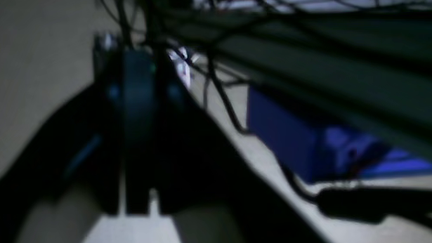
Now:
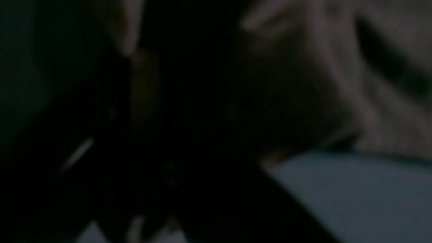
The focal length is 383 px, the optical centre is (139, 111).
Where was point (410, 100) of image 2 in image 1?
out of view
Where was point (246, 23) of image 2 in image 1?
out of view
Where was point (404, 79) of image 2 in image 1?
out of view
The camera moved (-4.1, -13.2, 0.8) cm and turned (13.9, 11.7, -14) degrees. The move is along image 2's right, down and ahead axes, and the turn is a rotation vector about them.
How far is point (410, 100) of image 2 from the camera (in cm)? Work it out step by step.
In image 1: out of view, so can't triangulate
Depth ~ 14.2 cm
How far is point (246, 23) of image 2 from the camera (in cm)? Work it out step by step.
In image 1: out of view, so can't triangulate
Depth ~ 12.1 cm
